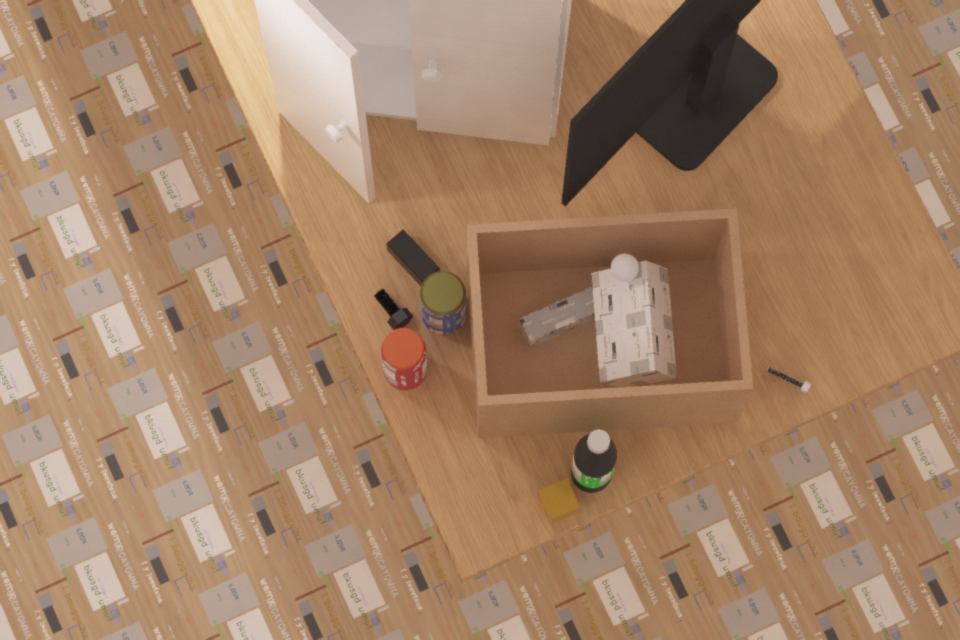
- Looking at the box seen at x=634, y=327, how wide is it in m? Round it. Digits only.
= 0.1
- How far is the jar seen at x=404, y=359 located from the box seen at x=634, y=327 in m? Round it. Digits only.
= 0.3
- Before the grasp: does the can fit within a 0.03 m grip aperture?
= no
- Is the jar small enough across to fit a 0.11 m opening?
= yes
